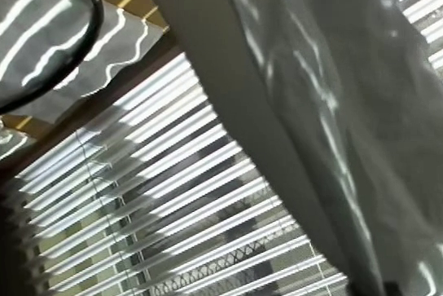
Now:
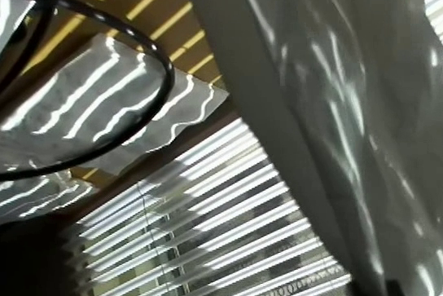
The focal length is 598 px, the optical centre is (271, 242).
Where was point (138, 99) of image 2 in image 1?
[66, 36]
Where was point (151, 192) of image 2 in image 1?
[92, 141]
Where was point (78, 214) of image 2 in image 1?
[16, 167]
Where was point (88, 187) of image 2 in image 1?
[23, 137]
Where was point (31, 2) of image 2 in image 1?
out of view
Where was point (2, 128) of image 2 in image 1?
out of view
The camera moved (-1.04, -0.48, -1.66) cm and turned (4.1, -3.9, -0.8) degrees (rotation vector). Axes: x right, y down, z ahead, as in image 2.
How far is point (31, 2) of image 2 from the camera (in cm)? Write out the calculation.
Match in image 1: out of view, so can't triangulate
Depth ≈ 36.9 cm
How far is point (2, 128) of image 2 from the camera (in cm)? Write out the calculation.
Match in image 1: out of view, so can't triangulate
Depth ≈ 50.9 cm
